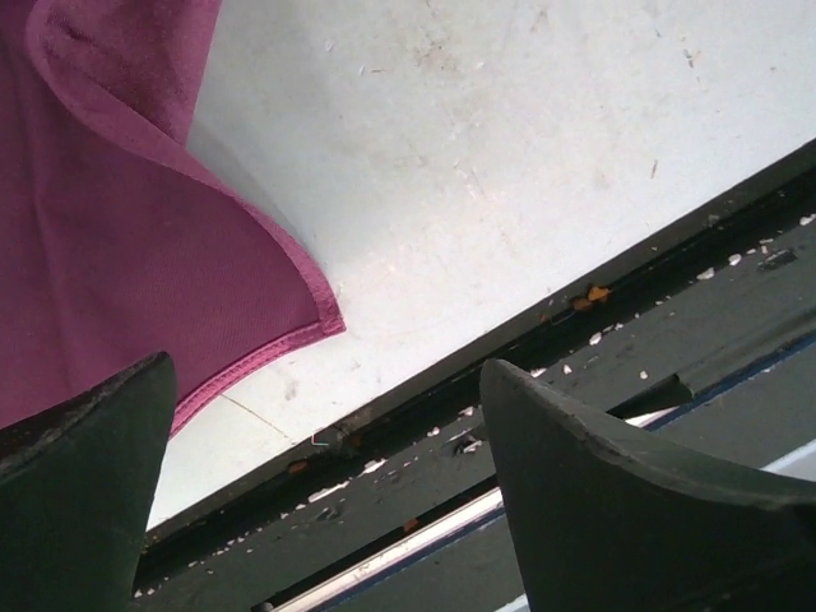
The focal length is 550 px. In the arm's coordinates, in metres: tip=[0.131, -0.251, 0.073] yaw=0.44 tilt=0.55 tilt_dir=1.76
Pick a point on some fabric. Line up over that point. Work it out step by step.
Fabric: pixel (24, 249)
Going straight down, the gripper lands at: (301, 296)
Gap right in the image ≈ -0.096 m
Gap up in the image ≈ 0.023 m
Image right, in the arm's axes = (cos(yaw), sin(yaw)) = (cos(0.44), sin(0.44)) = (0.905, 0.426)
Image up, in the arm's axes = (-sin(yaw), cos(yaw)) = (-0.426, 0.905)
Move = gap right · image right + gap up · image up = -0.096 · (0.905, 0.426) + 0.023 · (-0.426, 0.905) = (-0.097, -0.020) m
Goal = tip + move = (0.131, -0.251) + (-0.097, -0.020) = (0.034, -0.271) m
Length of the move = √((-0.097)² + (-0.020)²) = 0.099 m
Lined up before the move (within 0.02 m)? 0.099 ≥ 0.02, so no
